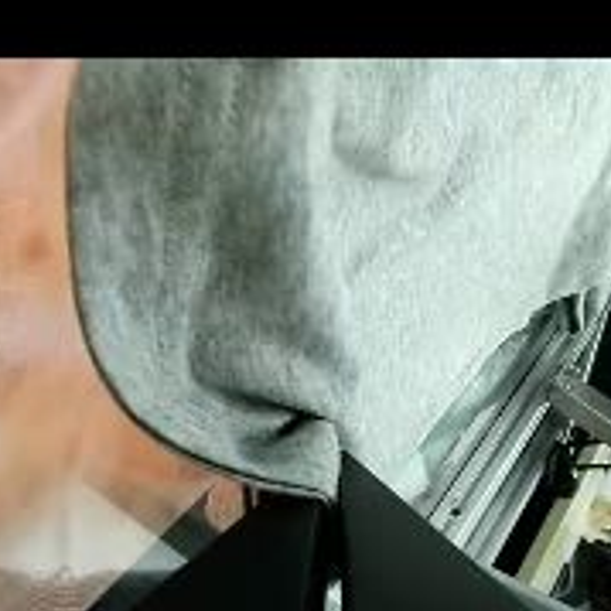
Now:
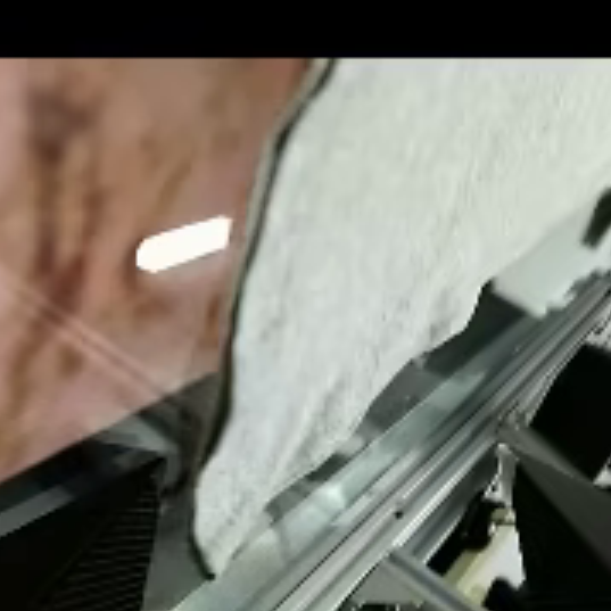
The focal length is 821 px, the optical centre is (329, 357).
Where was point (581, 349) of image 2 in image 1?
out of view
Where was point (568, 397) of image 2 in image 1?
out of view
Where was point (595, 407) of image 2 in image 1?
out of view
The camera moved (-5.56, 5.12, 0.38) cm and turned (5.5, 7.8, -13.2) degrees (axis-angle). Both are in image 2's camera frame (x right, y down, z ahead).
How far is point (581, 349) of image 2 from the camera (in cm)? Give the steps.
Same point in image 1: out of view, so can't triangulate
Estimated depth ≈ 69.8 cm
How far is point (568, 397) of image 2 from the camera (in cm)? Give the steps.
Same point in image 1: out of view, so can't triangulate
Estimated depth ≈ 68.4 cm
